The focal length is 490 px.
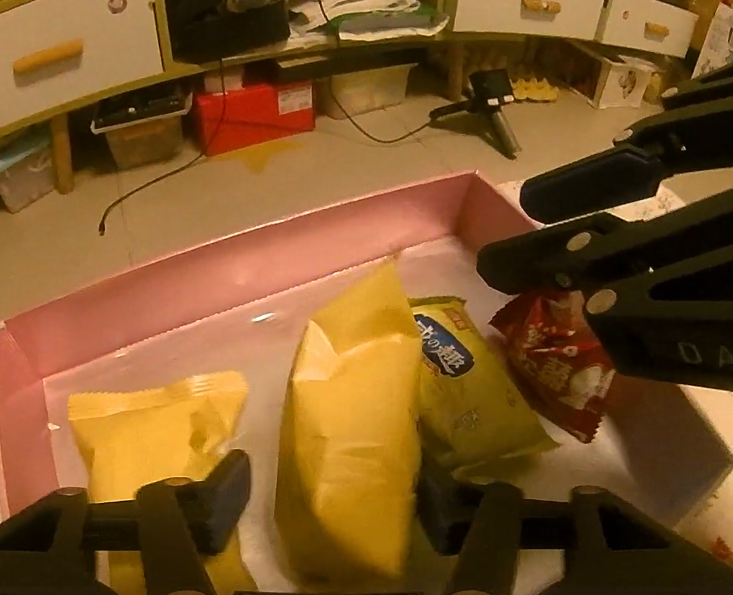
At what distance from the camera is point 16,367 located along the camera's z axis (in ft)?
0.563

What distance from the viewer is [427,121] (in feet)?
3.371

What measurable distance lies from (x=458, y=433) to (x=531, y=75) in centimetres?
133.6

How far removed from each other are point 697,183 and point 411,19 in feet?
2.768

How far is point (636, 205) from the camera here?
0.346 m

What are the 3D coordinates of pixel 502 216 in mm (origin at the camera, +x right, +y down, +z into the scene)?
(72, -44, 252)

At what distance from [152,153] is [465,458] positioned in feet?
2.931

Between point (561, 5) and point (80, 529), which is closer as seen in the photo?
point (80, 529)

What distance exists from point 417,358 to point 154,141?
88.5cm

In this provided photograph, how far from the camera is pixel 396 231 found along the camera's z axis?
0.265m

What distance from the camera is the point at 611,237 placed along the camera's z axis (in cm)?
10.3

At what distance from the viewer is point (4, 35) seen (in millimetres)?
523

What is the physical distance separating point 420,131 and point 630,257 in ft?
3.184

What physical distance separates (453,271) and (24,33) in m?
0.754

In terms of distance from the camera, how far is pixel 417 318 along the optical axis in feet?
0.677

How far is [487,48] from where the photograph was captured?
1067mm

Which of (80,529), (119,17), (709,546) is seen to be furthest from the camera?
(119,17)

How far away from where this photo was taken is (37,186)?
0.776 metres

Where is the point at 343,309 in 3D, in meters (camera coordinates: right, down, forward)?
(-0.006, 0.003, 0.130)

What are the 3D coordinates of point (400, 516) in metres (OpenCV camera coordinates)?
(0.009, 0.051, 0.107)

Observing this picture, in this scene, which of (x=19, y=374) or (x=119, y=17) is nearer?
(x=19, y=374)

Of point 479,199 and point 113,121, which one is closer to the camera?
point 479,199

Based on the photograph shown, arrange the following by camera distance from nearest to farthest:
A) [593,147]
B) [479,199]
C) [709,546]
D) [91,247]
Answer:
[709,546] → [479,199] → [91,247] → [593,147]
